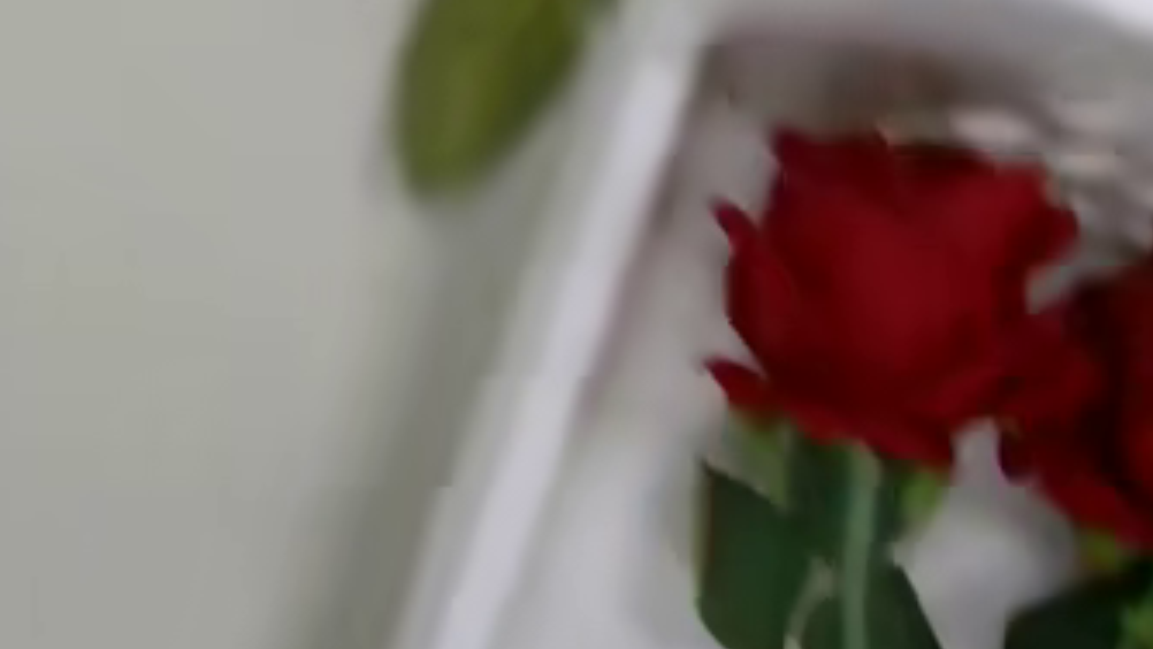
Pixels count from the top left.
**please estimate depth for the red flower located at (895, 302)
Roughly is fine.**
About 26 cm

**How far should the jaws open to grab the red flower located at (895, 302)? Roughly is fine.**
About 6 cm

